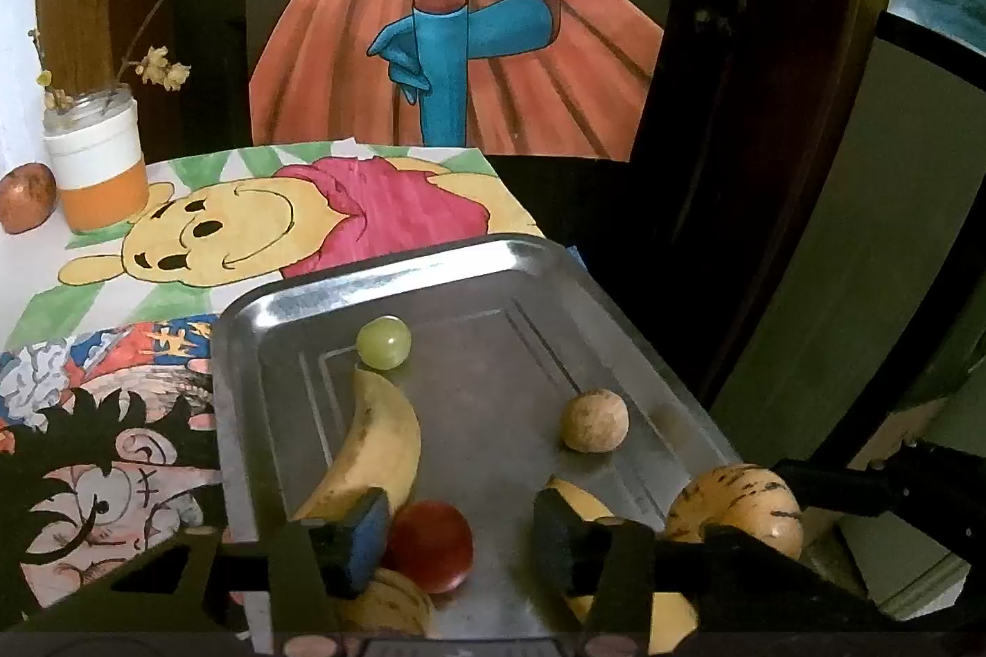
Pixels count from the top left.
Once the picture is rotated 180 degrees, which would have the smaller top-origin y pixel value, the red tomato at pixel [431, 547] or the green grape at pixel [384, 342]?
The red tomato.
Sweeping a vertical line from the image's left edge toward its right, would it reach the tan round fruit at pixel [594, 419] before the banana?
No.
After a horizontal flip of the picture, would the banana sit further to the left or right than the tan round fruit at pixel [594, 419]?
Right.
